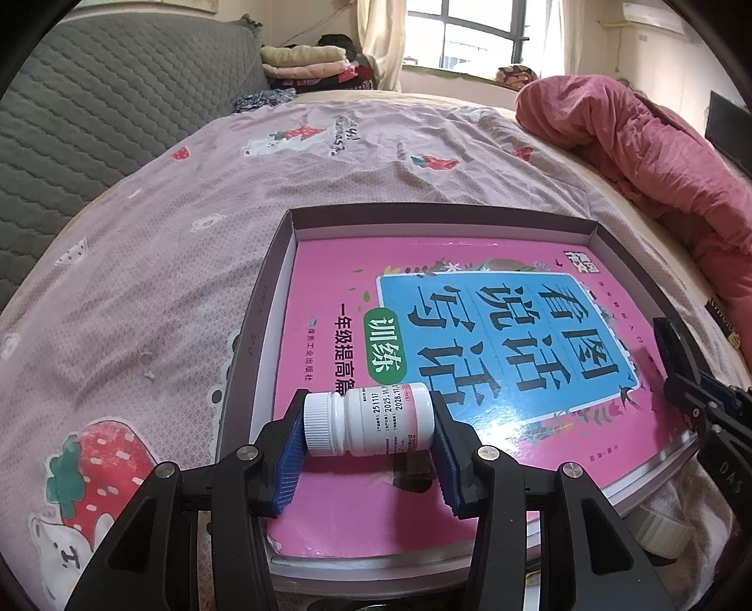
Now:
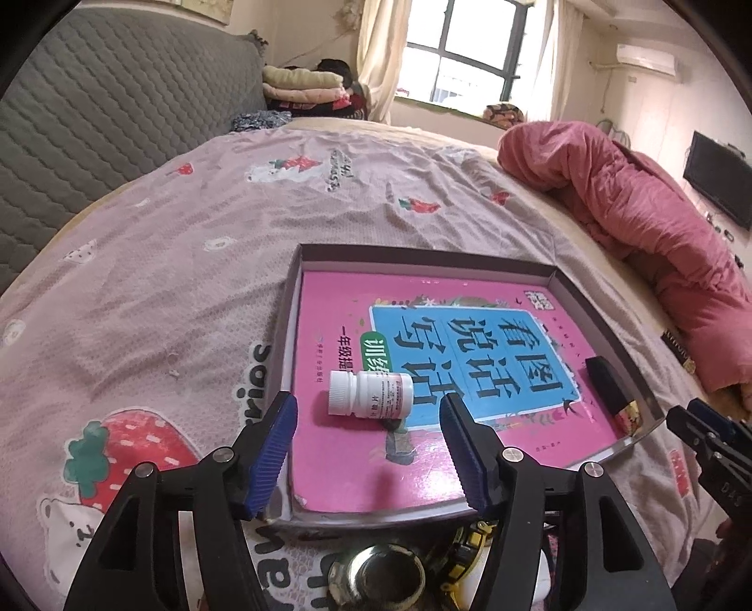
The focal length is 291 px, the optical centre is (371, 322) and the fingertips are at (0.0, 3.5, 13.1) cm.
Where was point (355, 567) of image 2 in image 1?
out of view
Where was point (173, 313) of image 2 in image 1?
[149, 305]
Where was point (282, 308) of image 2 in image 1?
[257, 286]
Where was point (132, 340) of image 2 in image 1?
[108, 341]
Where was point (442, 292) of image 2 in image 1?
[468, 254]
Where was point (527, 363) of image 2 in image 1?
[576, 340]
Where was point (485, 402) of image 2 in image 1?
[528, 397]
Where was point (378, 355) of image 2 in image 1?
[387, 339]
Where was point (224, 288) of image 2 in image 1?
[207, 270]
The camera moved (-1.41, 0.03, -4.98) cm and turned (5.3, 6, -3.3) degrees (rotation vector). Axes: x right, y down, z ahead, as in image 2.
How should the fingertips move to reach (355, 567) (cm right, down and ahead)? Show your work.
Match in image 1: out of view, so can't triangulate
Depth ~ 8.9 cm
Right of the camera ~ -0.7 cm
Down from the camera ~ 10.2 cm
From the fingertips = (right, down, depth) - fingertips = (-0.7, 10.2, 8.9) - (0.0, 3.5, 13.1) = (-0.7, 6.7, -4.2) cm
Between the fingers? no
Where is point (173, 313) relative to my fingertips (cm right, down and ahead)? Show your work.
Match in image 1: (149, 305)
Lens distortion: too large to triangulate
Depth ~ 19.9 cm
Right of the camera ~ -16.3 cm
Down from the camera ~ -0.8 cm
From the fingertips = (right, down, depth) - fingertips = (-16.3, -0.8, 19.9) - (0.0, 3.5, 13.1) = (-16.3, -4.3, 6.8) cm
Between the fingers? no
